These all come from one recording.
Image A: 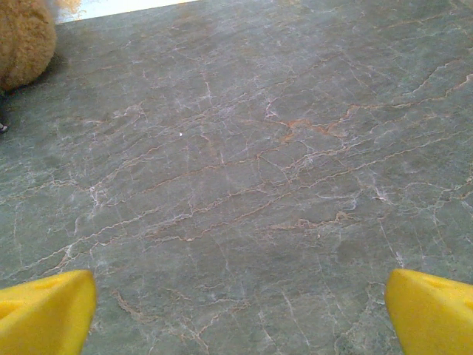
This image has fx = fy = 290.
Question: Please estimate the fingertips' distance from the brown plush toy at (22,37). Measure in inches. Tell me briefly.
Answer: Around 11.9 inches to the brown plush toy at (22,37).

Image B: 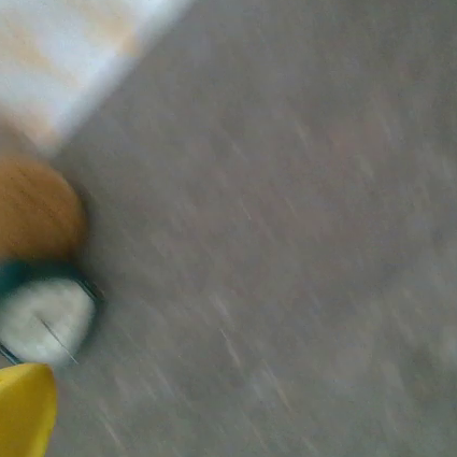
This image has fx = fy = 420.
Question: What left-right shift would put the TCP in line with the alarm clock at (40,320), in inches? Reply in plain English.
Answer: 7.5 inches to the left to line up with the alarm clock at (40,320).

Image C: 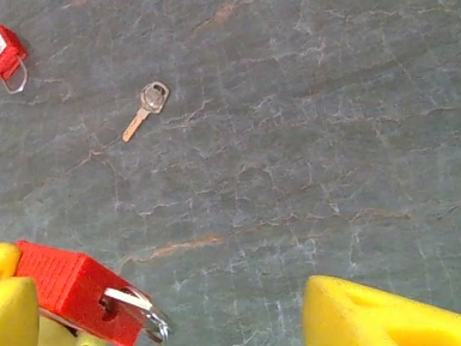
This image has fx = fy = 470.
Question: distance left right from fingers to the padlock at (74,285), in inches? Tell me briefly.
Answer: About 1.2 inches to the left, I think.

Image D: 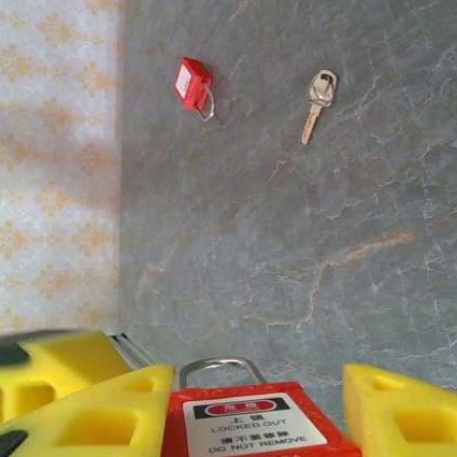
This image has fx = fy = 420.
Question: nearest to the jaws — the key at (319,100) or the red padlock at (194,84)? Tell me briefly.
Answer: closer: the key

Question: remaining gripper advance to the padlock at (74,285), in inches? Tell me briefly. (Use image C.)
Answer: About 1.7 inches.

